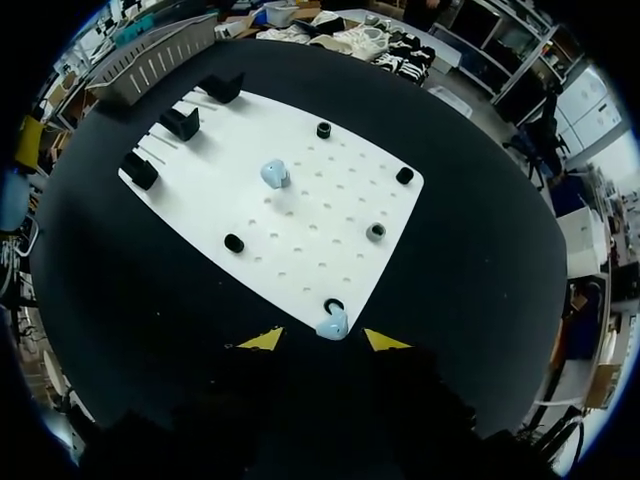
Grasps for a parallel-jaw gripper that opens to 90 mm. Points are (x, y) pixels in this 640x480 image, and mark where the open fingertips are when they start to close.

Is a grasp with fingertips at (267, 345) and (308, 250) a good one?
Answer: No

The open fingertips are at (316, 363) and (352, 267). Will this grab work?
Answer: Yes

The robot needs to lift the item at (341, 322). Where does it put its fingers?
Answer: [[304, 304], [358, 324]]

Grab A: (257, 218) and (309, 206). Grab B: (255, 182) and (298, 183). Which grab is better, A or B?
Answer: B

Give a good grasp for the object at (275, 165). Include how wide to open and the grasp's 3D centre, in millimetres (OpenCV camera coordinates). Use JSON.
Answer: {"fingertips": [[252, 194], [301, 181]], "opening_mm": 37, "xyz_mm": [-34, -46, 146]}

